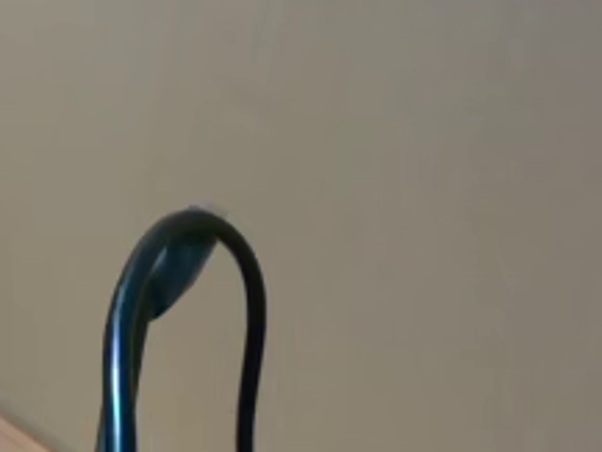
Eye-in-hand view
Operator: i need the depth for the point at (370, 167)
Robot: 584 millimetres
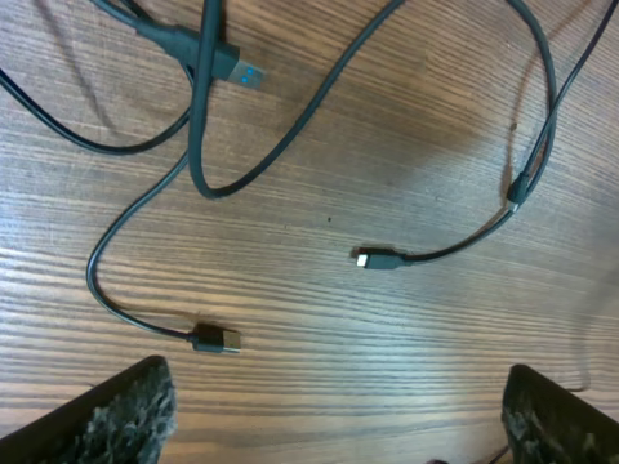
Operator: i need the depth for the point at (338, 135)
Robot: 220 millimetres
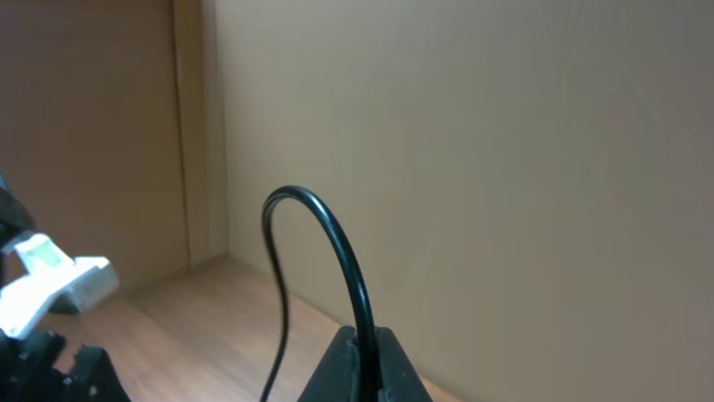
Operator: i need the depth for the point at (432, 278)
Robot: 748 millimetres
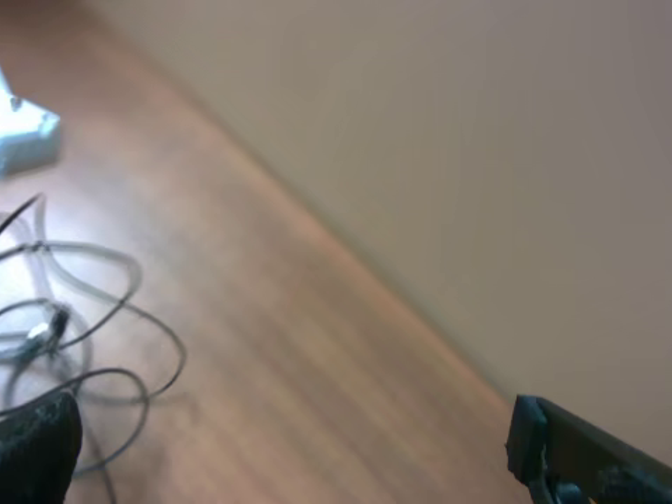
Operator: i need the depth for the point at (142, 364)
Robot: 479 millimetres
